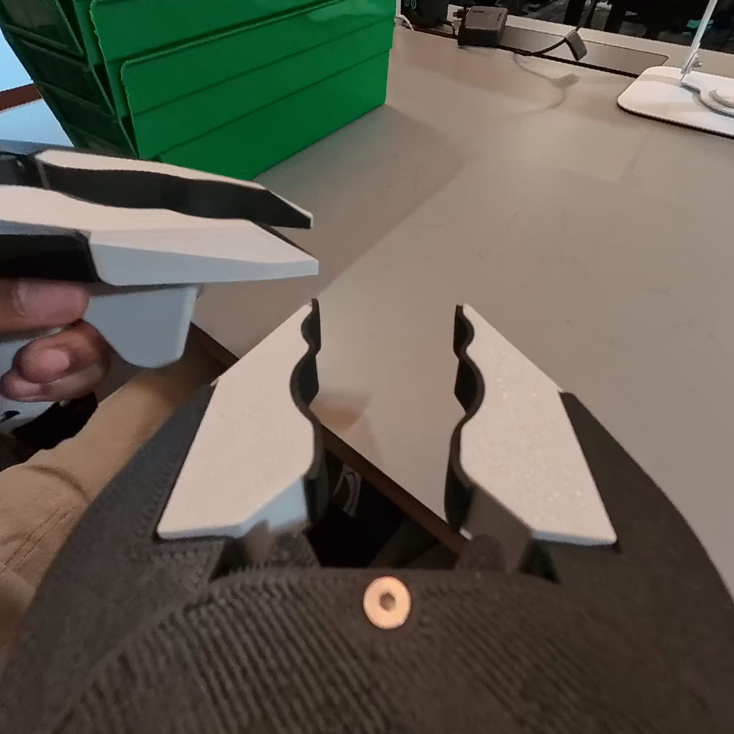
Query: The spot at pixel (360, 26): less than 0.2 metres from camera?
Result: no
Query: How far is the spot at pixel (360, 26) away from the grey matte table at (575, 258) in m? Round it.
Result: 0.28 metres
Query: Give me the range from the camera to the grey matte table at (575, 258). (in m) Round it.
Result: 0.25 metres
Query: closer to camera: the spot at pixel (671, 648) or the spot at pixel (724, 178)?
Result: the spot at pixel (671, 648)
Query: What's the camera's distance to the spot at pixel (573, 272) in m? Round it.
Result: 0.24 metres
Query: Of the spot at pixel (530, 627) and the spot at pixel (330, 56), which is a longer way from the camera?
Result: the spot at pixel (330, 56)
